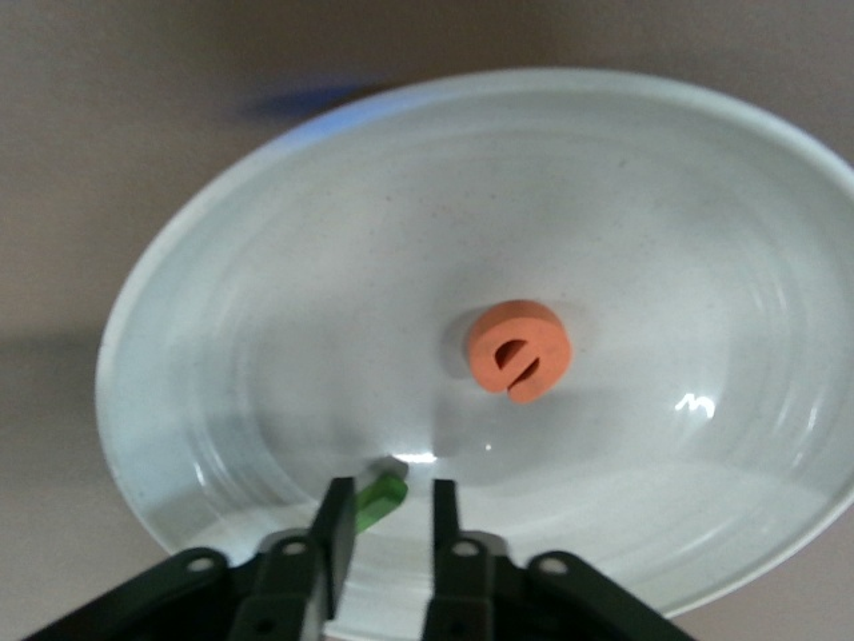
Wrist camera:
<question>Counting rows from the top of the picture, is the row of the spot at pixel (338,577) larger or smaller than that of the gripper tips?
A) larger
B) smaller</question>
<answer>A) larger</answer>
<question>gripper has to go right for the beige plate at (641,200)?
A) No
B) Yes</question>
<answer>B) Yes</answer>
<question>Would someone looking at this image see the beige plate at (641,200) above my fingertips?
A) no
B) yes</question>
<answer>B) yes</answer>
